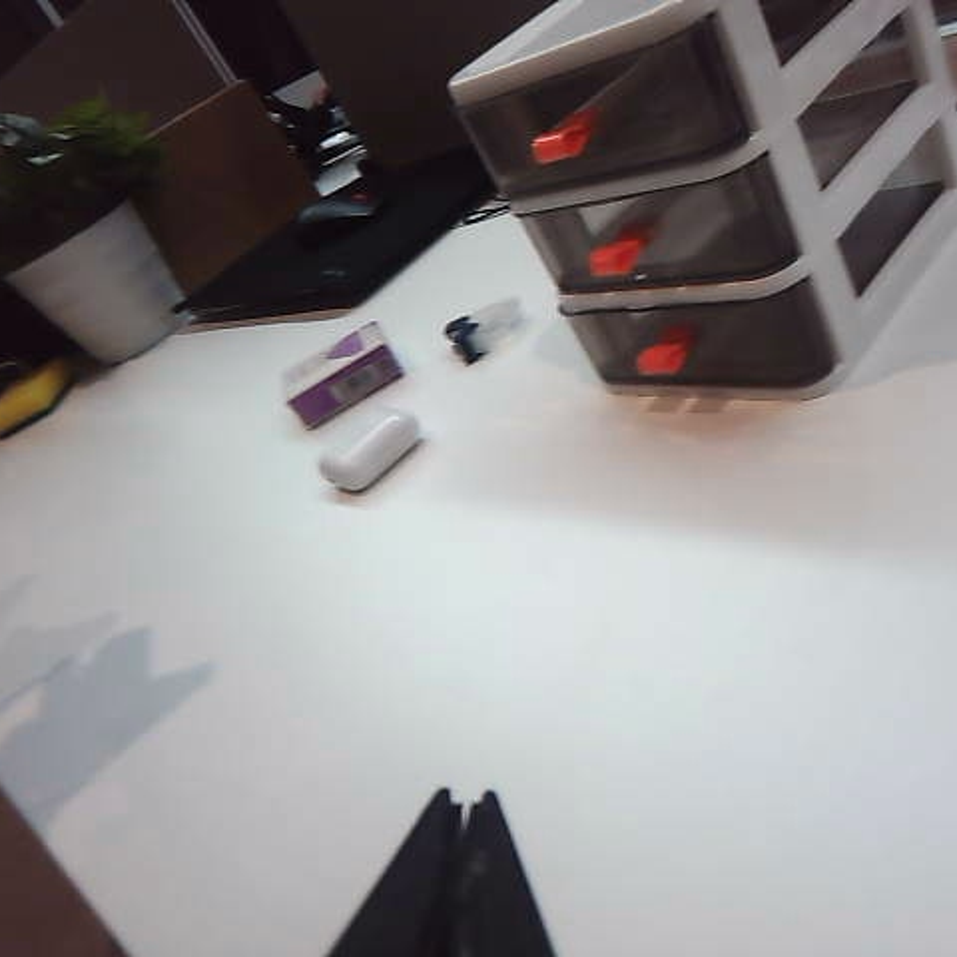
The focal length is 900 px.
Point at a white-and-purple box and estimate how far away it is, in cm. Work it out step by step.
Position in the image: (327, 383)
Opposite edges: (289, 406), (388, 346)
Size in pixels = √((388 − 289)² + (406 − 346)²) = 116 px
True size ≈ 7.2 cm
Distance = focal length × true size ÷ size in pixels = 900 × 7.2 ÷ 116 = 55.9 cm
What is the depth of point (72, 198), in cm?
92.9
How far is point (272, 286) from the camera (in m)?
0.85
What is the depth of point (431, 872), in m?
0.08
